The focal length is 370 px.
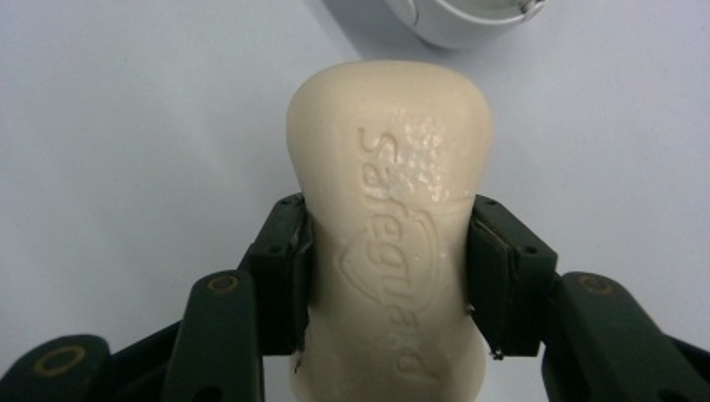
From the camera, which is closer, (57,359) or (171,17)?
(57,359)

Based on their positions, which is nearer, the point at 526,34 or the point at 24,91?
the point at 24,91

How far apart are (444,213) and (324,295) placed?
0.109ft

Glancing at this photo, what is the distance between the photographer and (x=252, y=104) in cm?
18.2

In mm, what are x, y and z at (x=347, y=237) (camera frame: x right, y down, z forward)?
(-2, 8, 80)

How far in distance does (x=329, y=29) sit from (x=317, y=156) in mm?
135

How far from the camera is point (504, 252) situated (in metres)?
0.073

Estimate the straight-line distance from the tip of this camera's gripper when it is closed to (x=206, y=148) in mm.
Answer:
110

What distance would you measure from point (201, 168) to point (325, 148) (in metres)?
0.120

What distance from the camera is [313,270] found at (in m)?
0.086

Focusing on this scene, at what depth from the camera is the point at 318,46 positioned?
18.8 cm

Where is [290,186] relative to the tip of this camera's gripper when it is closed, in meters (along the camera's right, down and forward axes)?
(-0.040, -0.013, 0.068)

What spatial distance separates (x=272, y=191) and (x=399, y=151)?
4.47 inches

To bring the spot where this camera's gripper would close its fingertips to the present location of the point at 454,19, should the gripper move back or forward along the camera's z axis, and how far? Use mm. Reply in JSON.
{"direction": "forward", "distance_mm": 40}

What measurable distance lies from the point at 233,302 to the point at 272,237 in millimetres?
17

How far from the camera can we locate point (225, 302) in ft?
0.208

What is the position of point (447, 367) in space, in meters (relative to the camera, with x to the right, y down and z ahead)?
(0.021, 0.038, 0.082)

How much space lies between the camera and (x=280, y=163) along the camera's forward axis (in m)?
0.181

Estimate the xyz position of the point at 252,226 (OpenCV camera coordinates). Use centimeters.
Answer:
(-5.0, 1.3, 17.7)

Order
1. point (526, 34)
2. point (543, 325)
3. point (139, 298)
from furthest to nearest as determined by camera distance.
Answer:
point (526, 34)
point (139, 298)
point (543, 325)

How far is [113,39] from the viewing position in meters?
0.178

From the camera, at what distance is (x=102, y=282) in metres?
0.169

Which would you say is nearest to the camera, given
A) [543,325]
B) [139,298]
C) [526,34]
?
[543,325]

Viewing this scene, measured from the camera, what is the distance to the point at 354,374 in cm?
8.2

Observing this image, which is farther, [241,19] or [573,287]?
[241,19]

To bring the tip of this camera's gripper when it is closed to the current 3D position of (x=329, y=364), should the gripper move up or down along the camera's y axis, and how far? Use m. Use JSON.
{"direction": "down", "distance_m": 0.031}

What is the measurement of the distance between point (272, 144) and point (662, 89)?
0.222m
